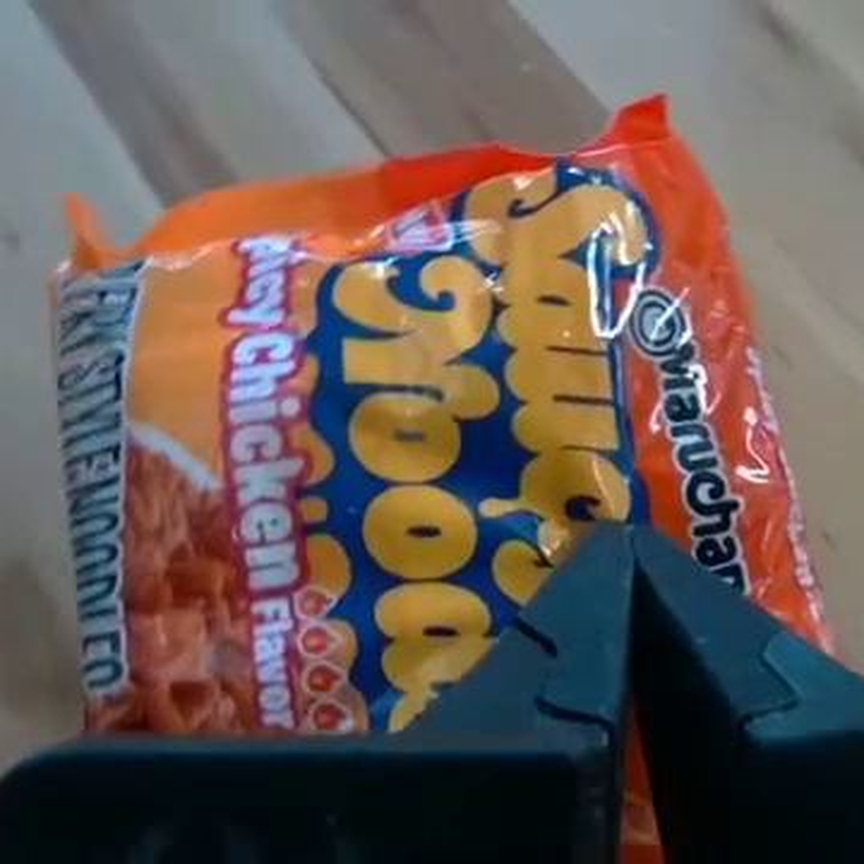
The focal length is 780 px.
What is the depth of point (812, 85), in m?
0.156
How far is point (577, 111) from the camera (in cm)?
15.9
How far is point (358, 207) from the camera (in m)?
0.127
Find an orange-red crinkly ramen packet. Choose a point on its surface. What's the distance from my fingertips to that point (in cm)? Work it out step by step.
Where the fingertips would meet: at (625, 566), depth ≈ 10.9 cm
Orange-red crinkly ramen packet: at (406, 358), depth ≈ 10.8 cm
Forward = object depth − fingertip depth = 10.8 − 10.9 = -0.1 cm
Right of the fingertips ≈ -3.0 cm
Down from the fingertips ≈ -2.9 cm
Total distance = √(forward² + right² + down²) = √((-0.1)² + (-3.0)² + (-2.9)²) = 4.2 cm
